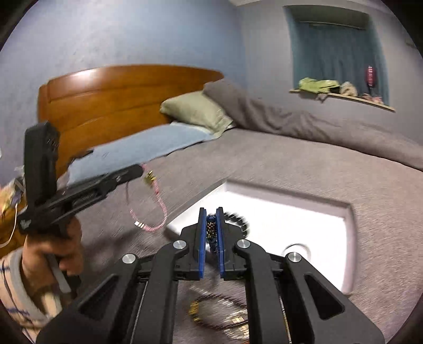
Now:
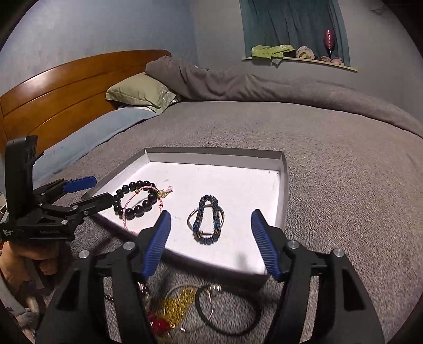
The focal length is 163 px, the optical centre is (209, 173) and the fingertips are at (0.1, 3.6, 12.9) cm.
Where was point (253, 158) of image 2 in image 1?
[322, 204]
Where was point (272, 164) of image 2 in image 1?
[339, 211]
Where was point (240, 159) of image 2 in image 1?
[311, 203]
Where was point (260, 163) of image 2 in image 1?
[328, 209]
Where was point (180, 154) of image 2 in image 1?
[256, 190]
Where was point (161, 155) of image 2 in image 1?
[239, 188]
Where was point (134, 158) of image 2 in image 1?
[214, 186]
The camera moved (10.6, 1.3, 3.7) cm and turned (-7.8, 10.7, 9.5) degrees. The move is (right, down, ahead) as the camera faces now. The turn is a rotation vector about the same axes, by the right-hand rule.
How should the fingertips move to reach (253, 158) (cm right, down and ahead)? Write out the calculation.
In image 1: (322, 204)
Lens distortion: too large to triangulate
Depth ≈ 25.7 cm
Right of the camera ≈ 7.2 cm
Down from the camera ≈ -2.4 cm
From the fingertips = (right, down, depth) − fingertips = (7.2, -2.4, 25.7) − (0.1, 3.6, 12.9) = (7.1, -6.0, 12.8) cm
Between the fingers? no
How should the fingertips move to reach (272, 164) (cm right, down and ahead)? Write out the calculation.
In image 1: (339, 211)
Lens distortion: too large to triangulate
Depth ≈ 24.6 cm
Right of the camera ≈ 10.1 cm
Down from the camera ≈ -1.4 cm
From the fingertips = (right, down, depth) − fingertips = (10.1, -1.4, 24.6) − (0.1, 3.6, 12.9) = (10.0, -5.0, 11.7) cm
Between the fingers? no
